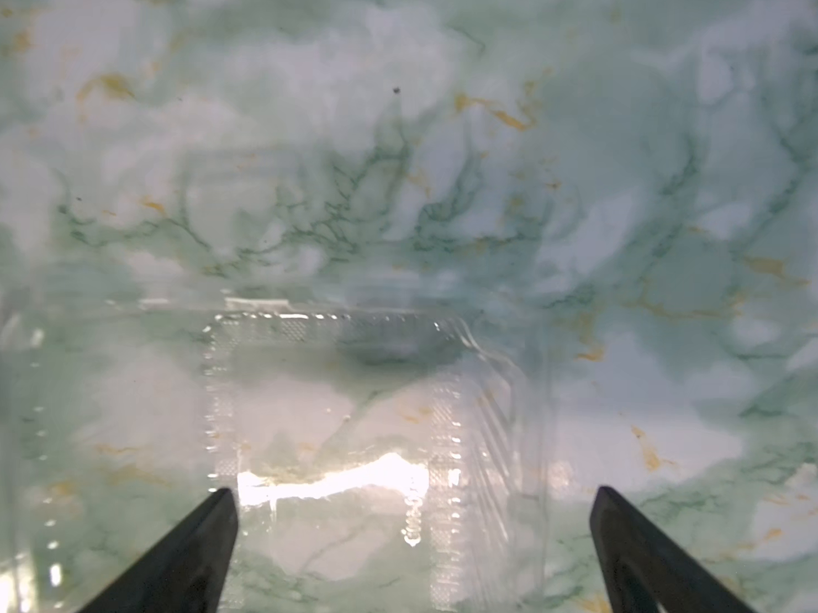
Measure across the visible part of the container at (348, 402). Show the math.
Actual size ~ 20.9 cm
Edges: (21, 451), (542, 454)
Apparent size = sqrt((542 - 21)**2 + (454 - 451)**2) = 521 px
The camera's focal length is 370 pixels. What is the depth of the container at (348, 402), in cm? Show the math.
Depth = focal length * actual size / apparent size = 370 * 20.9 / 521 = 14.8 cm
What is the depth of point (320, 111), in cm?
13.0
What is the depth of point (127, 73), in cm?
13.4
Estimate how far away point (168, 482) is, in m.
0.148
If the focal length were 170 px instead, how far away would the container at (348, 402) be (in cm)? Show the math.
Depth = focal length * actual size / apparent size = 170 * 20.9 / 521 = 6.8 cm
